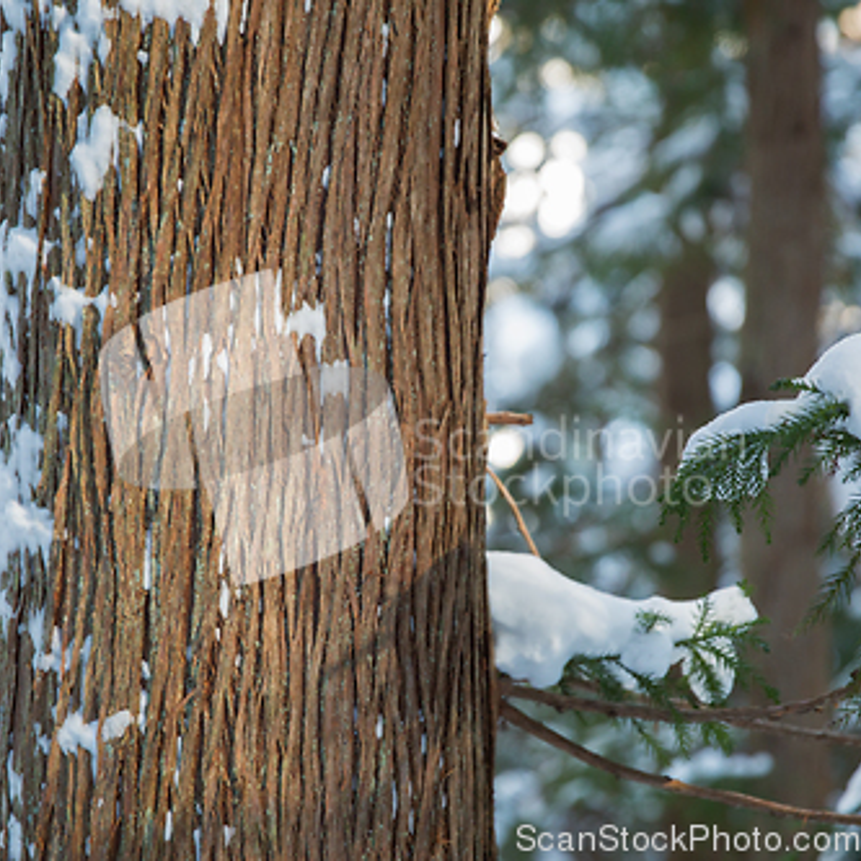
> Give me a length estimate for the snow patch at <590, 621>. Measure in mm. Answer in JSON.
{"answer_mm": 207}
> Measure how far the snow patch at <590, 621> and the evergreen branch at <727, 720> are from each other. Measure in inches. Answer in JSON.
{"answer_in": 5.2}
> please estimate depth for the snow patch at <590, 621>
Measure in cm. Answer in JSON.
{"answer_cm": 93.3}
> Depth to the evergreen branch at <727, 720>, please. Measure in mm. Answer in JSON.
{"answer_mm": 927}
